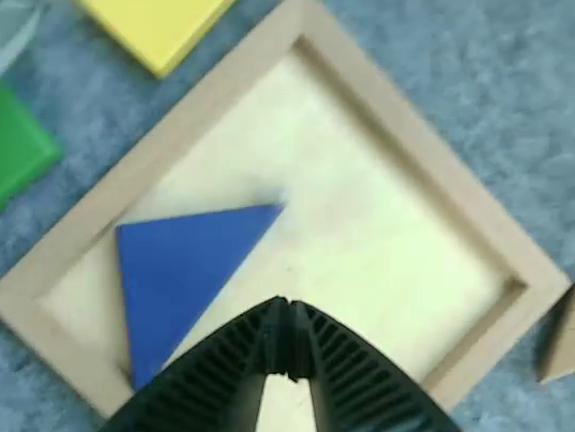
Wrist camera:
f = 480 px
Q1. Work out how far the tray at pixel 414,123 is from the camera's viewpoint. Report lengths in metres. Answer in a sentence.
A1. The photo places the tray at pixel 414,123 at a depth of 0.14 metres.

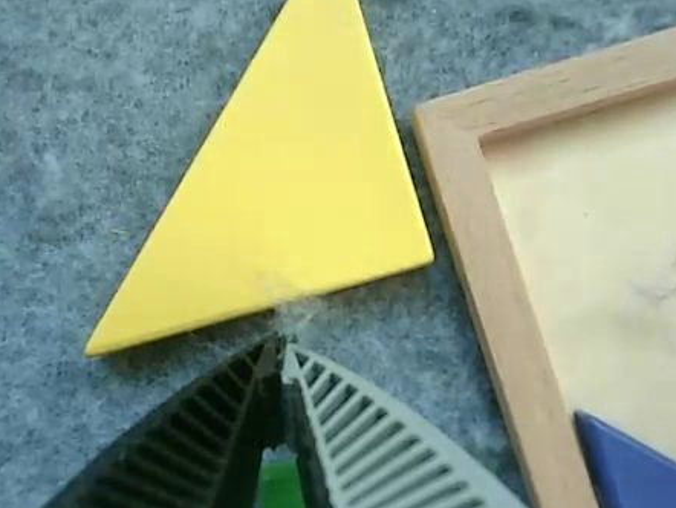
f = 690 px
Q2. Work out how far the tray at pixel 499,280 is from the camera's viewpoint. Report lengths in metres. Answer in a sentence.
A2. The photo places the tray at pixel 499,280 at a depth of 0.13 metres.

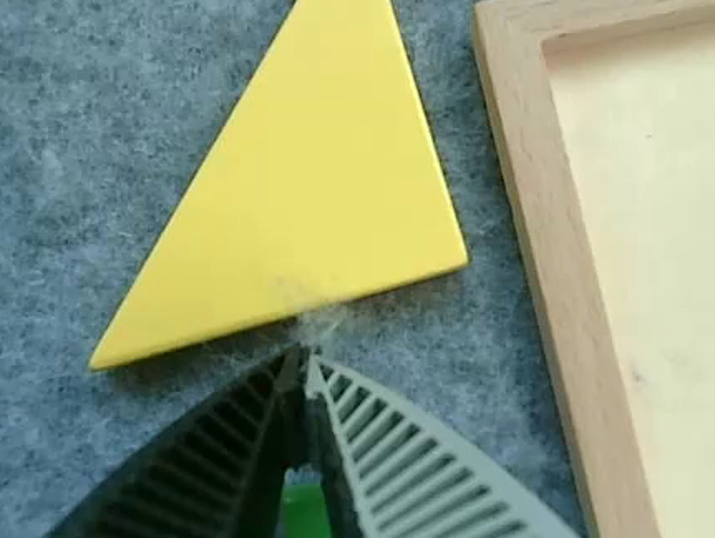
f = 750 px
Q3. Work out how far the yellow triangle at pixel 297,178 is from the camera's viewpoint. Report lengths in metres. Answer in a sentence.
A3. The photo places the yellow triangle at pixel 297,178 at a depth of 0.13 metres.

